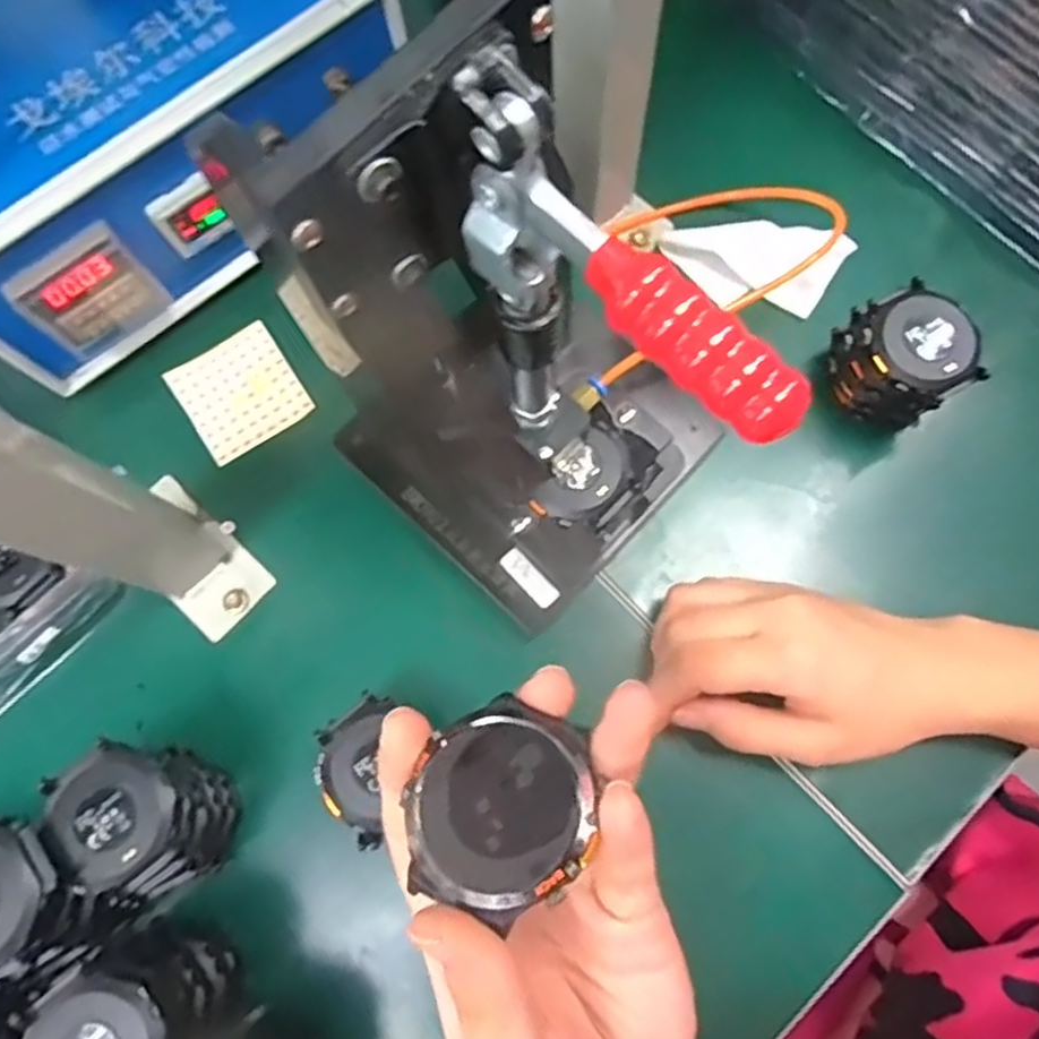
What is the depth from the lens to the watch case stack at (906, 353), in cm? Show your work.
Edges: (834, 400), (968, 314)
Real size parallel to the image plane ≈ 7.5 cm
Size in pixels = √((968 - 834)² + (400 - 314)²) = 159 px
Focal length ≈ 800 px
Distance = focal length × real size / size in pixels = 800 × 7.5 / 159 = 37.7 cm
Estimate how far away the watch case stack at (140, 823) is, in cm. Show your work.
Edges: (41, 821), (239, 821)
Real size parallel to the image plane ≈ 8.0 cm
Size in pixels = 239 - 41 = 198 px
Distance = focal length × real size / size in pixels = 800 × 8.0 / 198 = 32.3 cm
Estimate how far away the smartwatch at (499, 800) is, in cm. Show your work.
Edges: (551, 714), (456, 908)
Real size parallel to the image plane ≈ 5.4 cm
Size in pixels = √((551 - 456)² + (908 - 714)²) = 216 px
Distance = focal length × real size / size in pixels = 800 × 5.4 / 216 = 20.0 cm
